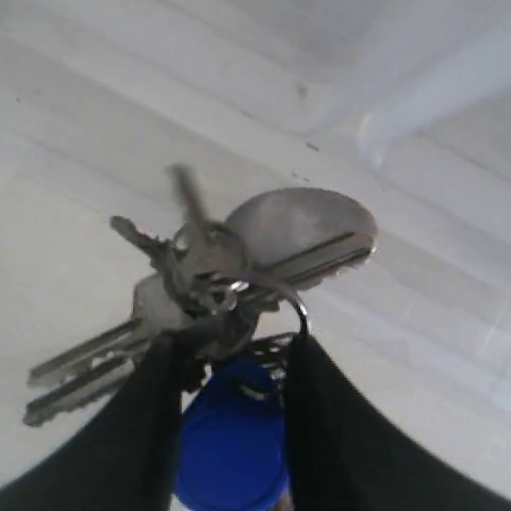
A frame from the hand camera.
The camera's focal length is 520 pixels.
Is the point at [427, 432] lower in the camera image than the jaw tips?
Yes.
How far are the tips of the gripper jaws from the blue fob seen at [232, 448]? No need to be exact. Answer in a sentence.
The Euclidean distance from the gripper fingertips to the blue fob seen at [232, 448] is 0.02 m.
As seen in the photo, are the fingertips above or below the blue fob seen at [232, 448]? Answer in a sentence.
The fingertips appear above the blue fob seen at [232, 448] in the photo.
